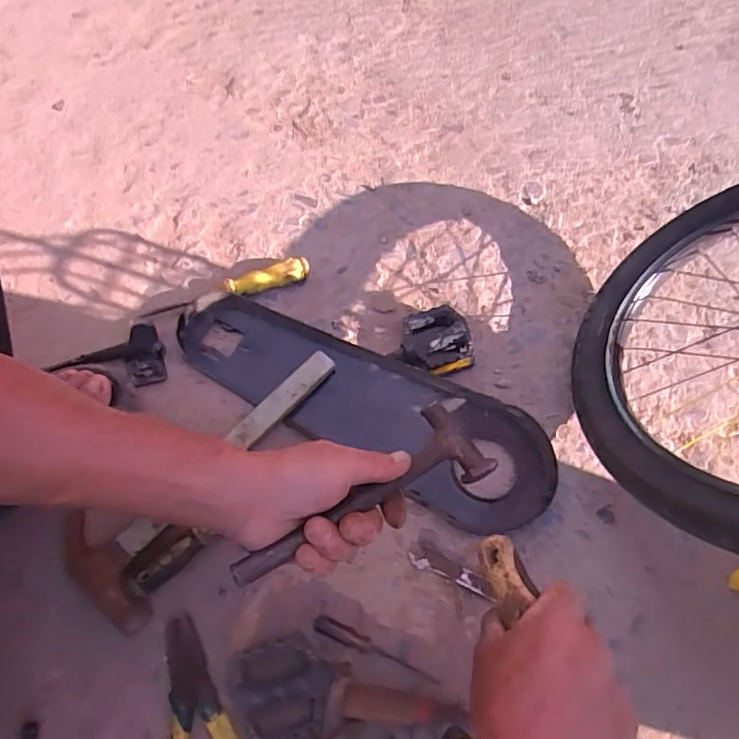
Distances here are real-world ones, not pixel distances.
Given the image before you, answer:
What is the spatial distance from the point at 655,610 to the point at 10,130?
987 millimetres

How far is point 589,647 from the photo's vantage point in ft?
1.08

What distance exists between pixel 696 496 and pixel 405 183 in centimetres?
52.5

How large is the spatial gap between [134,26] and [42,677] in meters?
0.89

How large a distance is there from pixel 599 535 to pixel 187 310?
519 millimetres

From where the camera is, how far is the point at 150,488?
35.1 cm

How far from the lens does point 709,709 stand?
1.692 ft

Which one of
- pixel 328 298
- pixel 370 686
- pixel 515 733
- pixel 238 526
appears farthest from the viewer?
pixel 328 298

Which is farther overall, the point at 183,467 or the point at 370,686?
the point at 370,686

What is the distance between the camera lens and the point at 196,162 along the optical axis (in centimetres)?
76.1

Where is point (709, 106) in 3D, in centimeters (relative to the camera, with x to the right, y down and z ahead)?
(52.0, -40.2, 84.6)

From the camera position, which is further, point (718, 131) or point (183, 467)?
point (718, 131)

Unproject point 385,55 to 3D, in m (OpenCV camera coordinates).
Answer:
(0.025, -0.507, 0.891)

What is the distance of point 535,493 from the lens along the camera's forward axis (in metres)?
0.59

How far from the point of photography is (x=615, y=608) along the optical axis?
1.803 feet

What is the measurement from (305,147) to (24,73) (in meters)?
0.41

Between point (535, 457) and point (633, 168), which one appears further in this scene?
point (633, 168)

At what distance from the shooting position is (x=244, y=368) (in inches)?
24.77

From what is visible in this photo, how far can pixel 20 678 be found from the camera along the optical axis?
484 millimetres

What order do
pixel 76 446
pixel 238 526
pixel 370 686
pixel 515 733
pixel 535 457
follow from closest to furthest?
1. pixel 515 733
2. pixel 76 446
3. pixel 238 526
4. pixel 370 686
5. pixel 535 457

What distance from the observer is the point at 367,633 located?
1.727ft

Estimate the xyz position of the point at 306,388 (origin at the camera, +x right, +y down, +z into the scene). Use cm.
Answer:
(-7.0, 2.1, 61.3)

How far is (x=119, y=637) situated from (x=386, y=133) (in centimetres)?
71.7
